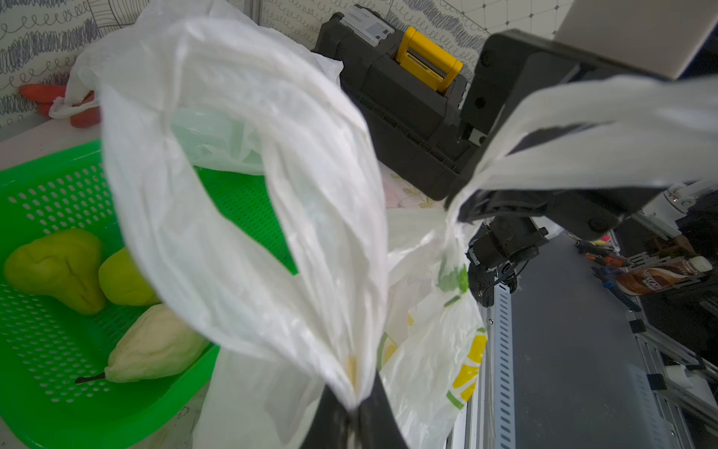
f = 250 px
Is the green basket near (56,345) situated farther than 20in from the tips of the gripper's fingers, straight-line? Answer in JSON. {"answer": false}
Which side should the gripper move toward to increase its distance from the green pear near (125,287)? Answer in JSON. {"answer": "right"}
